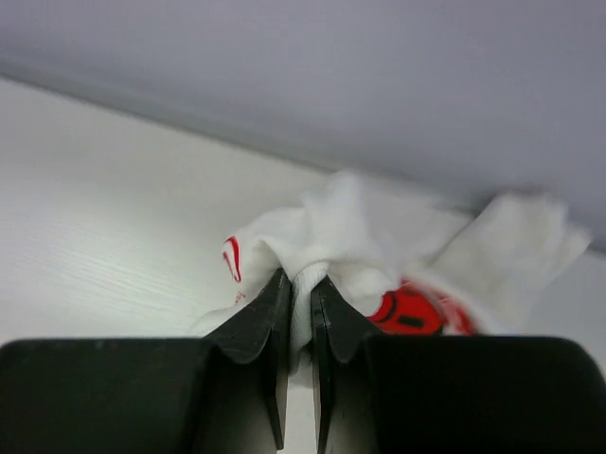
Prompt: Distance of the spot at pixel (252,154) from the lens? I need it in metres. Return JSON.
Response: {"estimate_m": 0.459}

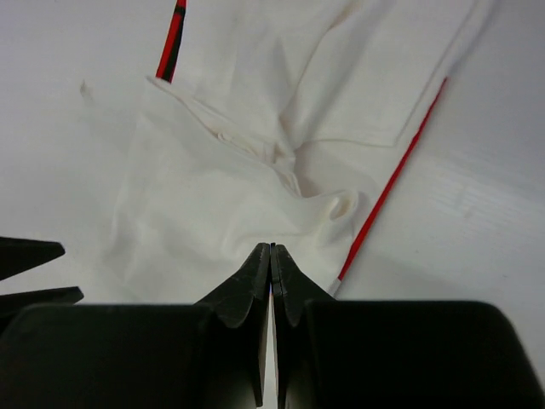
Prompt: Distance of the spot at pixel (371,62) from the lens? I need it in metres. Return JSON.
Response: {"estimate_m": 0.229}

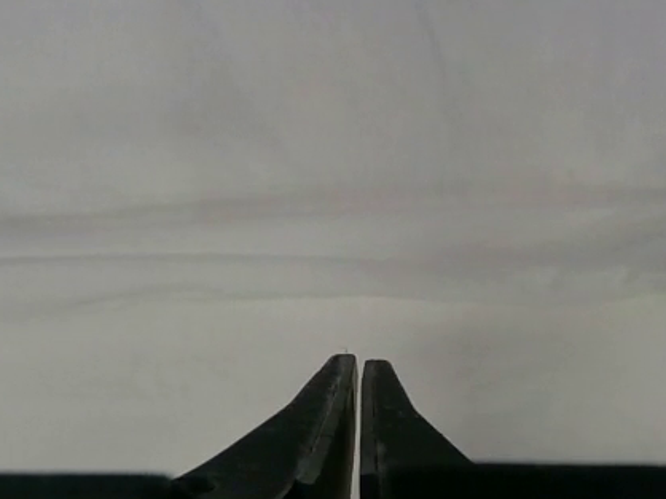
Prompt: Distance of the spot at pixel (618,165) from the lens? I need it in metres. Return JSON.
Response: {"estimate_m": 0.207}

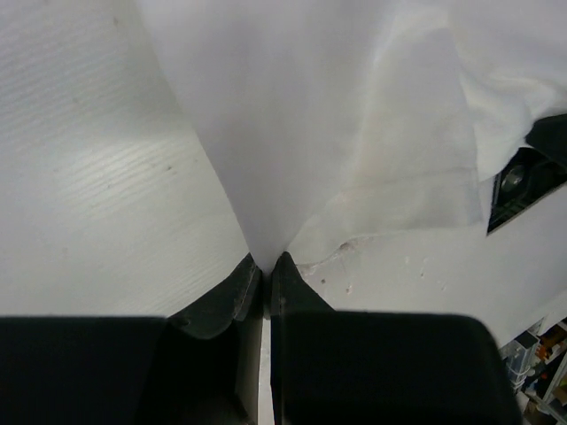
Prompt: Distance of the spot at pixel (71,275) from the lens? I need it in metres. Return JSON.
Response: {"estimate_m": 0.199}

